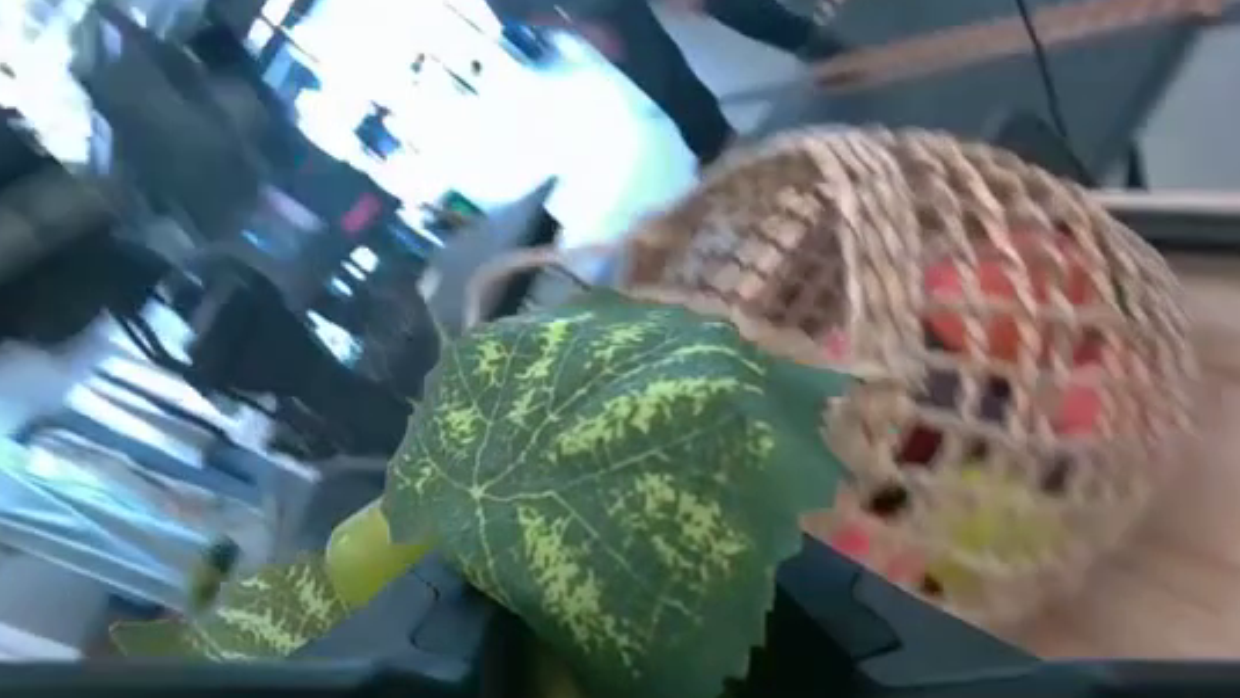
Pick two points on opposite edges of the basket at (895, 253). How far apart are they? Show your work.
Physical span ≈ 24.1 cm
Edge pixels: (784, 135), (1104, 550)
Span in pixels = sqrt((1104 - 784)^2 + (550 - 135)^2) = 524 px
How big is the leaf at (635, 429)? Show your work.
Physical span ≈ 3.7 cm
Edge pixels: (533, 629), (695, 313)
Span in pixels = sqrt((695 - 533)^2 + (629 - 313)^2) = 355 px
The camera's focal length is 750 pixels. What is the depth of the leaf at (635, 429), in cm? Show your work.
Depth = focal length * physical span / span in pixels = 750 * 3.7 / 355 = 7.8 cm
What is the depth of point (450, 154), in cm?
497.7
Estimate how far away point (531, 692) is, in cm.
7.7
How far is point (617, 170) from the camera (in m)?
3.665
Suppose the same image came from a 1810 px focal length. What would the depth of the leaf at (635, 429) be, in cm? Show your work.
Depth = focal length * physical span / span in pixels = 1810 * 3.7 / 355 = 18.9 cm
